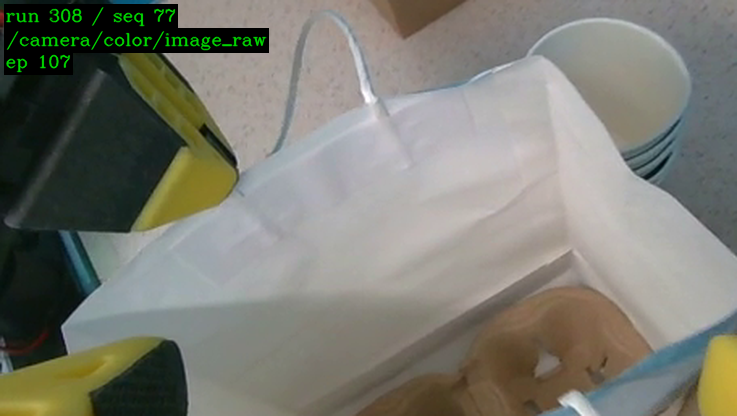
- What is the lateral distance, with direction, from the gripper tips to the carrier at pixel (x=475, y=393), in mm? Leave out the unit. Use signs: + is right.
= +26
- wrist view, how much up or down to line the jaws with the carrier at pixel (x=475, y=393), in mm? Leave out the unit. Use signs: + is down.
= +243
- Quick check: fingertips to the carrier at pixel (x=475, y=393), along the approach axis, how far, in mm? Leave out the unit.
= 209
